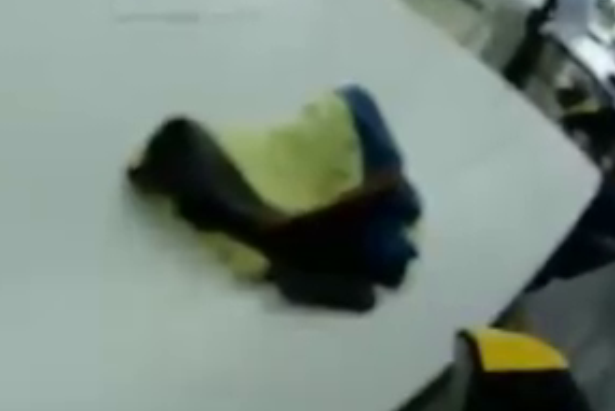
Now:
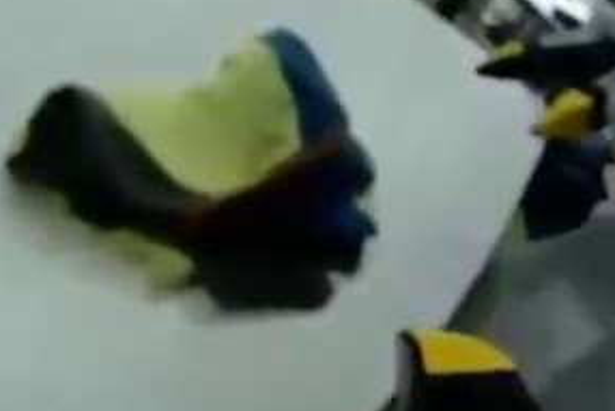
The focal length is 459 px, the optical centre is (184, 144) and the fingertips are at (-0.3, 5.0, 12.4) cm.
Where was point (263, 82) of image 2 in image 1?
[336, 128]
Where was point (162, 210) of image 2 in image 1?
[249, 218]
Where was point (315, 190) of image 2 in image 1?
[369, 217]
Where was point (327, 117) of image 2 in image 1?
[386, 160]
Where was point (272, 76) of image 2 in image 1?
[344, 124]
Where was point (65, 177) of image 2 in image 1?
[178, 188]
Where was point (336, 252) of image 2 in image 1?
[382, 269]
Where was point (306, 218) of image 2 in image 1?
[359, 239]
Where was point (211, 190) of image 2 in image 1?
[288, 208]
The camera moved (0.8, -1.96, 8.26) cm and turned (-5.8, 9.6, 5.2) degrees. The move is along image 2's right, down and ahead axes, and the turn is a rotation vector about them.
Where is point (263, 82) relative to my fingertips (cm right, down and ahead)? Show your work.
In image 1: (336, 128)
Lens distortion: too large to triangulate
Depth ≈ 32.6 cm
Right of the camera = (x - centre x) · depth / focal length = (263 - 184) · 32.6 / 459 = 5.6 cm
Down from the camera = (y - centre y) · depth / focal length = (82 - 144) · 32.6 / 459 = -4.4 cm
Offset = (right, down, depth) - fingertips = (5.6, -4.4, 32.6) - (-0.3, 5.0, 12.4) = (5.9, -9.4, 20.2) cm
Between the fingers? no
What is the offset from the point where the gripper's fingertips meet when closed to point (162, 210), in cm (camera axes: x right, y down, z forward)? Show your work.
In image 1: (249, 218)
Lens distortion: small
Corrected for the turn = (249, 218) rotated by (5.8, -9.6, -5.2) degrees = (176, 168)
Disparity in y = 168 - 210 = -42 px
Pixels from centre = 168 - 144 = 24 px
Depth = (focal length · move down - pixels from centre · move ahead) / disparity = (459 · (-1.96) - 24 · 8.26) / (-42) = (-899.64 - 198.24) / (-42) = -1097.88 / (-42) = 26.1 cm
Right of the camera = (x - centre x) · depth / focal length = (162 - 184) · 26.1 / 459 = -1.3 cm
Down from the camera = (y - centre y) · depth / focal length = (210 - 144) · 26.1 / 459 = 3.8 cm
Offset = (right, down, depth) - fingertips = (-1.3, 3.8, 26.1) - (-0.3, 5.0, 12.4) = (-1.0, -1.2, 13.7) cm
Between the fingers? no
